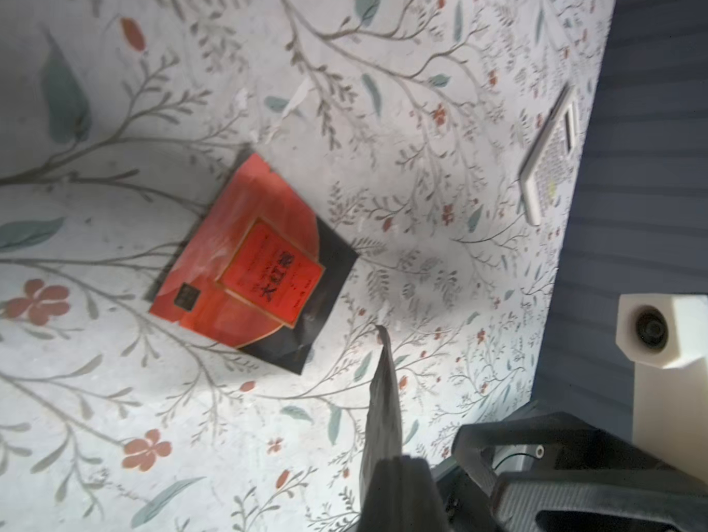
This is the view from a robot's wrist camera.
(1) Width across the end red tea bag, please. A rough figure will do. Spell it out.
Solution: nine centimetres
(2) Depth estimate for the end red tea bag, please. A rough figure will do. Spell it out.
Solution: eighteen centimetres
